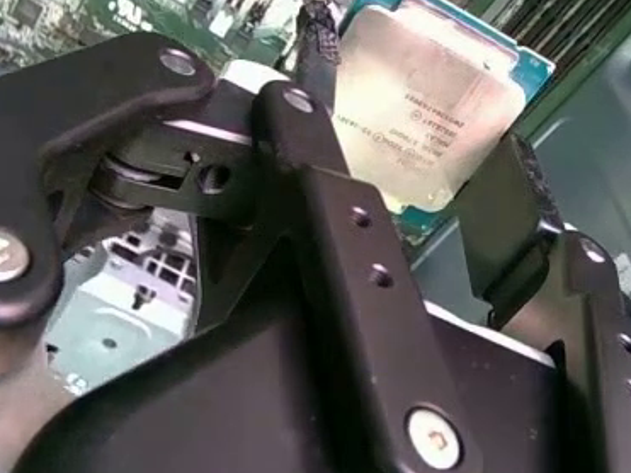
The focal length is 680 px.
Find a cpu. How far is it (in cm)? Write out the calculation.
Pixel: (429, 109)
Opposite edges: (340, 57), (494, 147)
Size in pixels = sqrt((494 - 340)^2 + (147 - 57)^2) = 178 px
True size ≈ 4.2 cm
Distance from the camera = focal length * true size / size in pixels = 680 * 4.2 / 178 = 16.0 cm
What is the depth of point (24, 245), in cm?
6.7
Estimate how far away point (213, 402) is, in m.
0.065
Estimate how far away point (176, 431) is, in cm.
6.1
